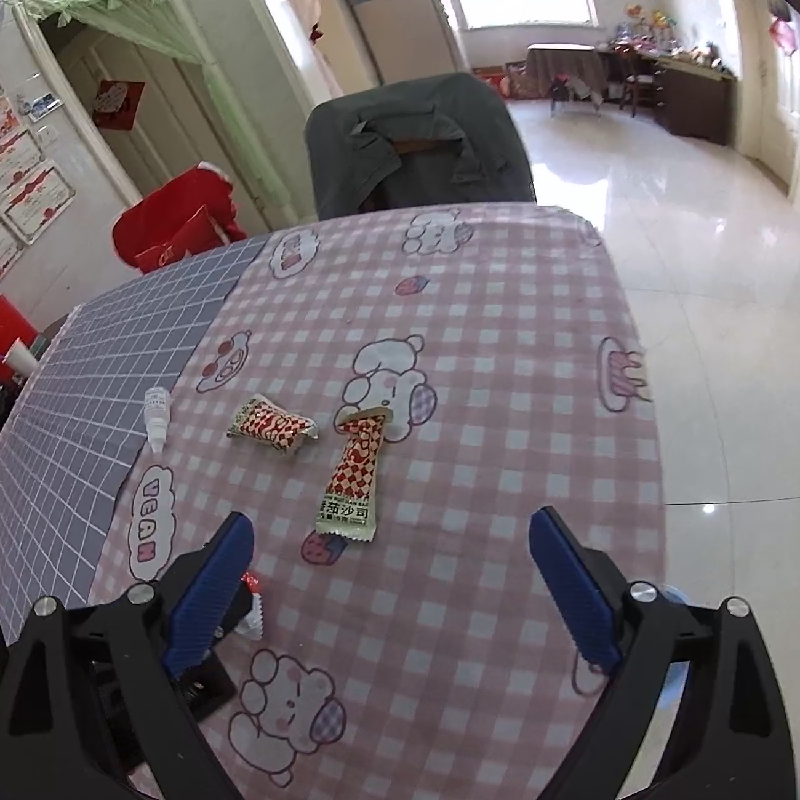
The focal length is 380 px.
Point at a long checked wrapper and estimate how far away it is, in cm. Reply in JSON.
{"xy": [354, 477], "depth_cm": 20.1}
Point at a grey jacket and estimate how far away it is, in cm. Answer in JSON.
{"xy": [417, 147], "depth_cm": 75.3}
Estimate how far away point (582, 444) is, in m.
0.18
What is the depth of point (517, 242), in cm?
28.0
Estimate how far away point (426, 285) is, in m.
0.28
